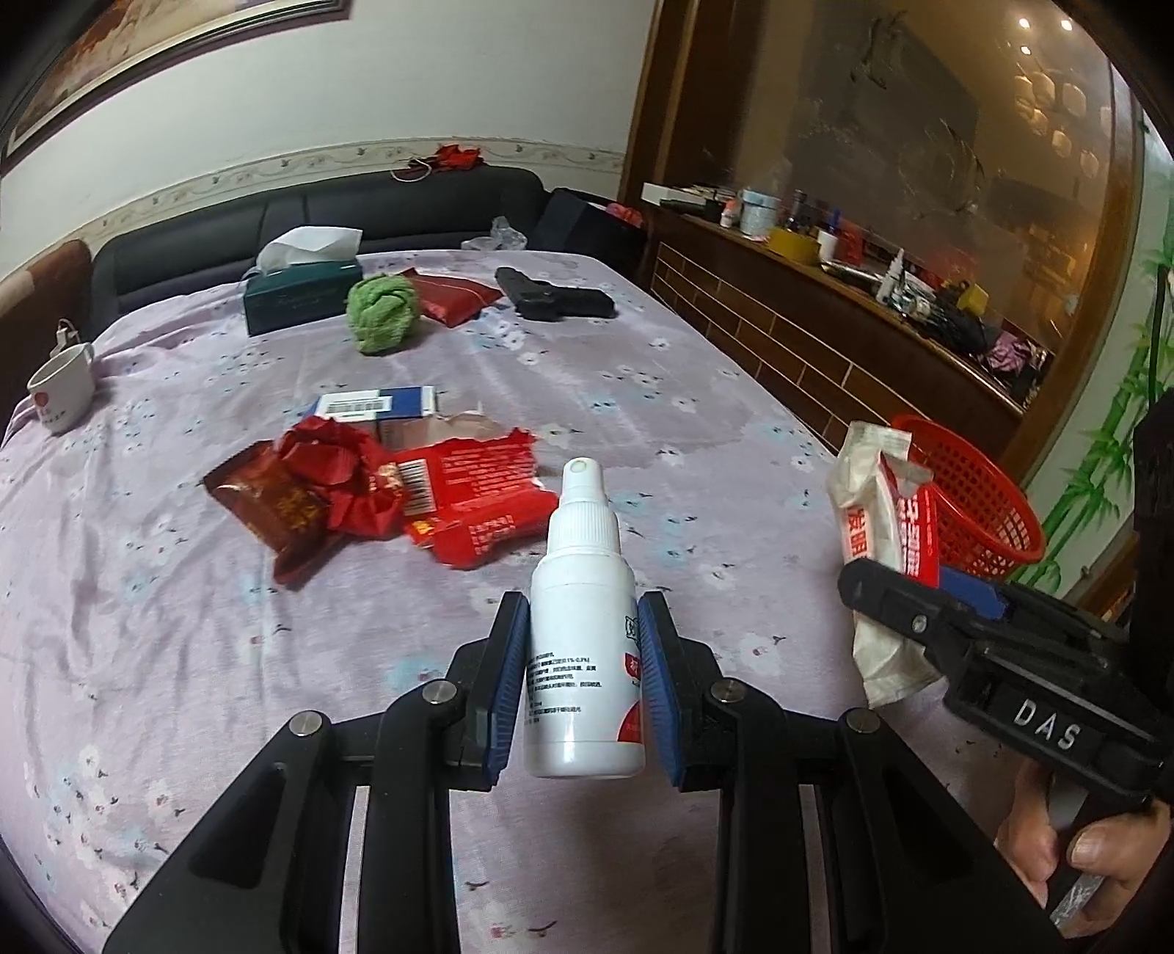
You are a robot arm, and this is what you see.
- Is `depth(the green crumpled ball located at (x=382, y=312)) - depth(the packet located at (x=883, y=530))` negative or positive? Return JSON.
- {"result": "positive"}
- If a gripper meant to grasp the leftmost of the green crumpled ball located at (x=382, y=312) or the white spray bottle located at (x=584, y=630) in the image slipped onto the other one, which did it end up grasping? Return JSON.
- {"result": "the white spray bottle"}
- Does nudging the packet located at (x=883, y=530) toward the left edge of the picture mean closing in on the red pouch located at (x=456, y=293) sideways? Return JSON.
- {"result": "yes"}
- A robot ignoring depth compares the image sizes of the black toy pistol located at (x=554, y=298) and the white spray bottle located at (x=584, y=630). Would it underestimate or overestimate the true size of the black toy pistol located at (x=554, y=298) relative to the white spray bottle located at (x=584, y=630)? Return JSON.
- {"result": "underestimate"}
- If the image were spun half a turn in its own plane, would the green crumpled ball located at (x=382, y=312) lie to the left or right of the packet located at (x=883, y=530)? Return JSON.
- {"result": "right"}
